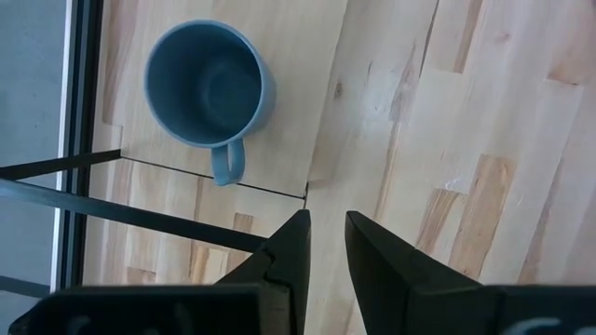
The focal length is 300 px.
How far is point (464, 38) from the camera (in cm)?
32.1
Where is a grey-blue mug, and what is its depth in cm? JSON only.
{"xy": [209, 84], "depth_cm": 29.5}
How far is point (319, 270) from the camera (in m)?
0.38
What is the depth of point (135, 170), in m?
0.36
